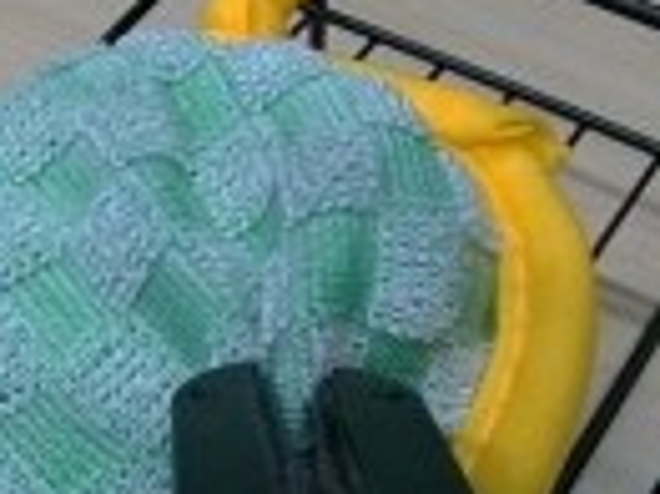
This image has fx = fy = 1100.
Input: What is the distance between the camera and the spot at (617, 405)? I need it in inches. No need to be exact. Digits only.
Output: 10
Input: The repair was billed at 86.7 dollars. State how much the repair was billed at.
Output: The repair was billed at 86.7 dollars.
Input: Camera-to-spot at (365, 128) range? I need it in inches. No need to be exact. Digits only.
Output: 5
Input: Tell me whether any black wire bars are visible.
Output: Yes, black wire bars are visible.
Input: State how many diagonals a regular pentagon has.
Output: A regular pentagon has five diagonals.
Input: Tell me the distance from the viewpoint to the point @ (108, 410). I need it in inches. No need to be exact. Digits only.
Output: 4
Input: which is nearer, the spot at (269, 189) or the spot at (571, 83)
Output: spot at (269, 189)
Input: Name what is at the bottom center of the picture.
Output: Dark gripper fingers
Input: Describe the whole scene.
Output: A rounded knitted item with a woven pattern of green and pale blue patches fills much of the view, with a curved yellow soft-looking object beside it. Black wire bars run behind them over a pale surface, and two dark gripper fingers reach in from the bottom.
